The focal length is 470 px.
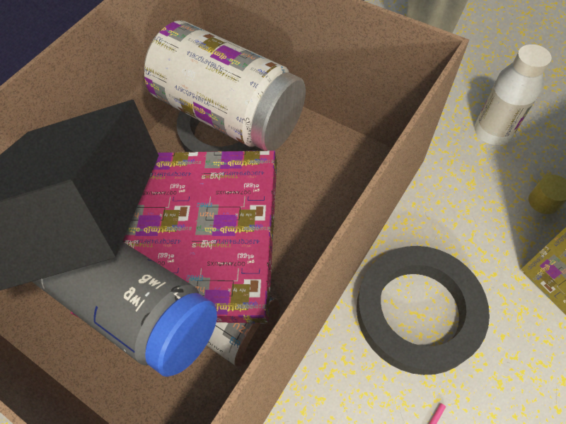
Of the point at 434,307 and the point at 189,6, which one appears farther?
the point at 189,6

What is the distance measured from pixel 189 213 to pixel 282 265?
119mm

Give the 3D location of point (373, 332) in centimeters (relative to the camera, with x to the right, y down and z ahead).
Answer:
(8.0, 10.7, 41.3)

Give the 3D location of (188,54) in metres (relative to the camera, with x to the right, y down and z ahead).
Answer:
(-0.083, -0.138, 0.410)

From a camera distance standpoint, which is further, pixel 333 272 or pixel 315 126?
pixel 315 126

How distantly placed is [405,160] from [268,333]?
19.5 cm

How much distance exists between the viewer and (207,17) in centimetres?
54.0

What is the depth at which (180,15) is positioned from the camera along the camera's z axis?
1.684ft

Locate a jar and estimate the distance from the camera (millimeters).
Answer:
[139, 309], 294 millimeters

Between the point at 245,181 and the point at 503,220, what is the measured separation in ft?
0.904

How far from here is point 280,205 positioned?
50.4 cm

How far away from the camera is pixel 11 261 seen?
0.853ft

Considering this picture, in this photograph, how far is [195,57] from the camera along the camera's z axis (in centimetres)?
40.8

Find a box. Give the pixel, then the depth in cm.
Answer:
(71, 192), 24.3 cm

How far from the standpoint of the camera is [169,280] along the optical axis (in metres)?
0.312

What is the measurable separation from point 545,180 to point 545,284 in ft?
0.356

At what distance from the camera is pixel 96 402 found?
0.416 meters

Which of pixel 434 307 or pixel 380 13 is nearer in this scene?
pixel 380 13

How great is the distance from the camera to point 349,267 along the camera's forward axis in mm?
408

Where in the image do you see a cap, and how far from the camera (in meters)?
(548, 194), 0.467 meters
